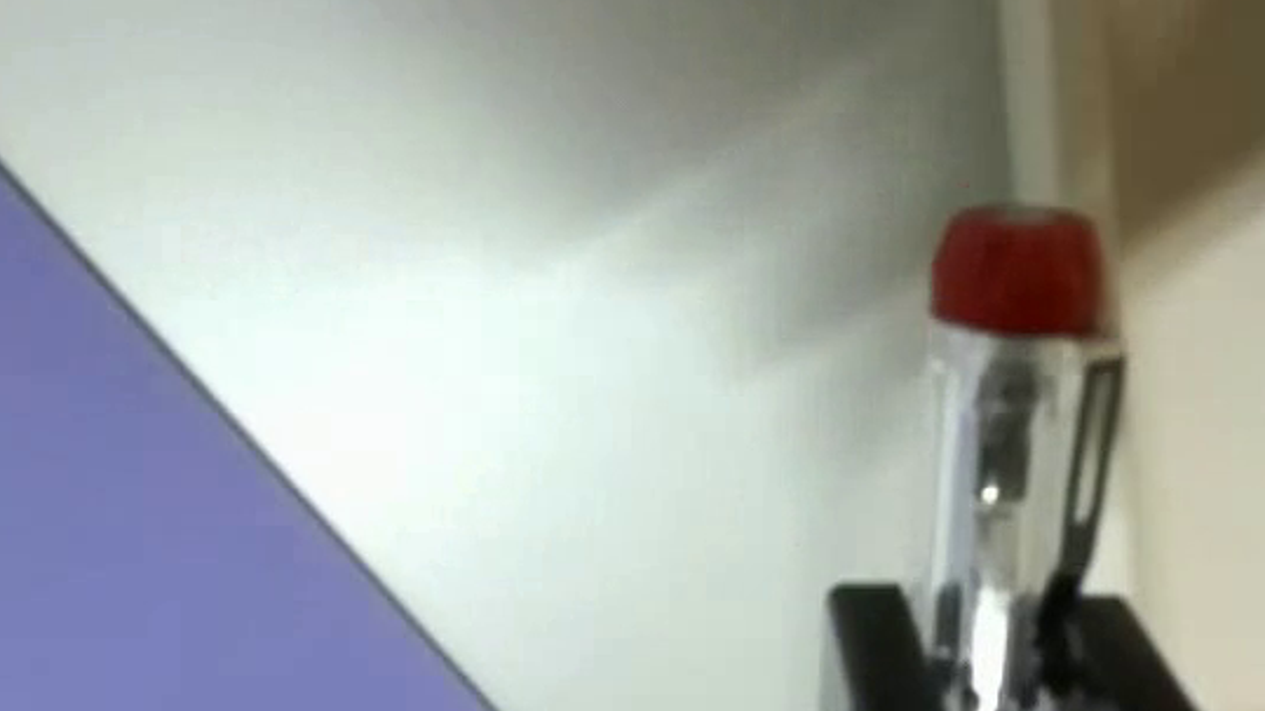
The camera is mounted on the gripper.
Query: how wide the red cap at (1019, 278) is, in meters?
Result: 0.016 m or so.
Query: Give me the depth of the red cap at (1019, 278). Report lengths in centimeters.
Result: It's 15.8 cm away.
